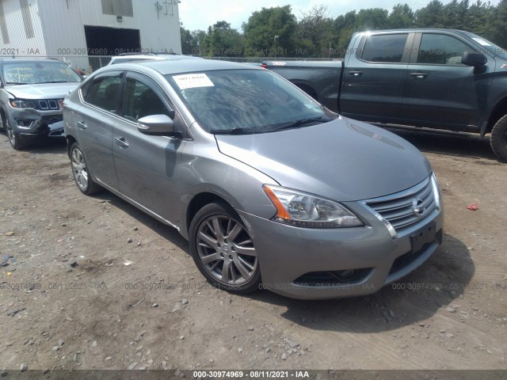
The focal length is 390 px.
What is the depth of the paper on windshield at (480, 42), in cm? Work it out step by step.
Edge pixels: (472, 37), (490, 45)
Real size ≈ 31.1 cm
Size in the image = √((490 - 472)² + (45 - 37)²) = 20 px
Depth = focal length × real size / size in the image = 390 × 31.1 / 20 = 606.5 cm
